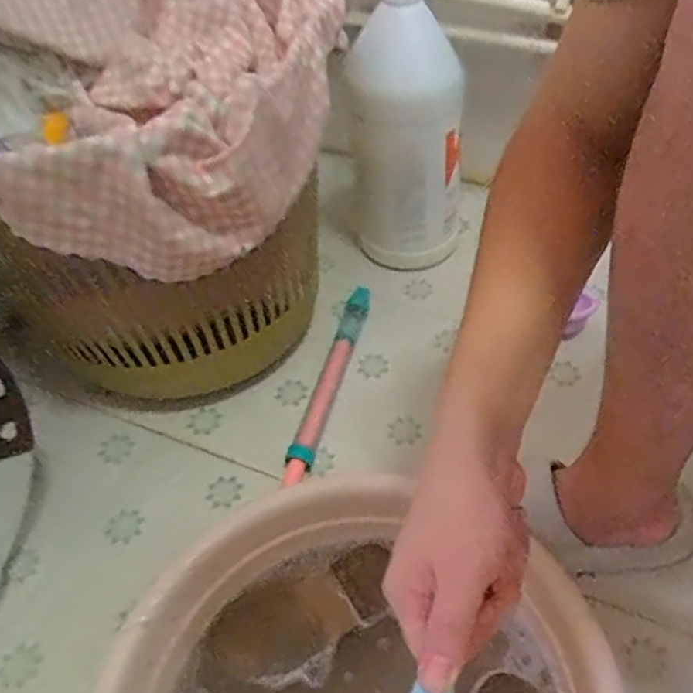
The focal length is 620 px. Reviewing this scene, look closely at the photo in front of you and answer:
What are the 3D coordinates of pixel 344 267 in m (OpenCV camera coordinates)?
(0.000, -0.112, 0.913)

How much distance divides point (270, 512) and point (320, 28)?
1.443 feet

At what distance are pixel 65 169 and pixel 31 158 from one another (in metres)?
0.022

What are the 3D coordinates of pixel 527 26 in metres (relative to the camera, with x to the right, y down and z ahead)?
(0.228, -0.396, 0.793)

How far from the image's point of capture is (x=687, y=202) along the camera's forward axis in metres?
0.293

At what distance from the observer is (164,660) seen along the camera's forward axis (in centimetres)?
45.8

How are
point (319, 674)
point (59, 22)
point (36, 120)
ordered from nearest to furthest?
point (319, 674), point (59, 22), point (36, 120)

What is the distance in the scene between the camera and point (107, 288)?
1.955ft

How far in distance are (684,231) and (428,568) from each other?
21.5 centimetres

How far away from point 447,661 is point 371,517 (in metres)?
0.228

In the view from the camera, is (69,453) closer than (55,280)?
No

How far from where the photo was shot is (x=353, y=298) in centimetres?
81.6

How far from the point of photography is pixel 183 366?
0.679 meters

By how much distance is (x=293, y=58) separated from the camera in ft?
1.758

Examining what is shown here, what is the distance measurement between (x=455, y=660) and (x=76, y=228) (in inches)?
16.56

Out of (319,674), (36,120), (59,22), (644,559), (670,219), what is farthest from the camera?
(36,120)

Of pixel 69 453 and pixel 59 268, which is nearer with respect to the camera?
pixel 59 268

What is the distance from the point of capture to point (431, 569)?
31.6cm

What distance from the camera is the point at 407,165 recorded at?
77.6 cm

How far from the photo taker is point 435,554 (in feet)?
1.040

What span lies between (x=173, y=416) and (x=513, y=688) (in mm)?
483

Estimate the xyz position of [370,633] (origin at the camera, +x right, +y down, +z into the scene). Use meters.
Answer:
(0.019, 0.233, 0.490)

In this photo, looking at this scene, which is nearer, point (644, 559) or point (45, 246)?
point (45, 246)
